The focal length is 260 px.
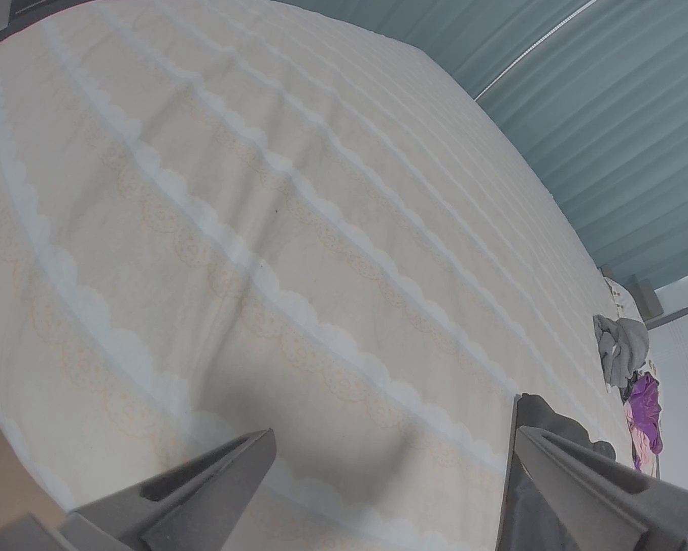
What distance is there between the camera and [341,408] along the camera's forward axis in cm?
13.0

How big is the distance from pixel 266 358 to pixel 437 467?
0.413ft

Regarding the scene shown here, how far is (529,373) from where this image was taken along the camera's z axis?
229 mm

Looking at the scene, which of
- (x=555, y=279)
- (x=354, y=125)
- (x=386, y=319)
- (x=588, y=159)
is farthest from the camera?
(x=588, y=159)

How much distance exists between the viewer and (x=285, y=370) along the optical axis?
0.417 ft

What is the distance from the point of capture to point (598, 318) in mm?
475

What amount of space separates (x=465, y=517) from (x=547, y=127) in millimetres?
1673

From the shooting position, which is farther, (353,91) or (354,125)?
(353,91)

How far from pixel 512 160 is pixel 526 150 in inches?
28.20

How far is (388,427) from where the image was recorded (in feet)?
0.44

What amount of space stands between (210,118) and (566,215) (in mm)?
1793

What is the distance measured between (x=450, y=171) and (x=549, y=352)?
0.29 metres

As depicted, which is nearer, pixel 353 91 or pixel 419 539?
pixel 419 539

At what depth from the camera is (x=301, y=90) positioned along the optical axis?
10.14 inches

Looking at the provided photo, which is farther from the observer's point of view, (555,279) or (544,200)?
(544,200)

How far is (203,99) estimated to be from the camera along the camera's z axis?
186 millimetres

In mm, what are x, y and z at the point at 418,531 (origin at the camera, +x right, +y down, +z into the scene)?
(36, 148, 105)

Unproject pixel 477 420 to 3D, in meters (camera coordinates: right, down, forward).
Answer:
(0.101, 0.112, 0.167)

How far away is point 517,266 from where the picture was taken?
1.072ft

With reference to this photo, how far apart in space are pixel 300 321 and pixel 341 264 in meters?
0.05

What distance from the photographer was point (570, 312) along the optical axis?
39.0cm

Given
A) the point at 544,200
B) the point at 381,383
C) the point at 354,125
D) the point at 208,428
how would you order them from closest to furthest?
the point at 208,428 → the point at 381,383 → the point at 354,125 → the point at 544,200

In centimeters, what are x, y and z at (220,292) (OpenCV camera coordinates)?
(-6.3, 0.8, 13.0)
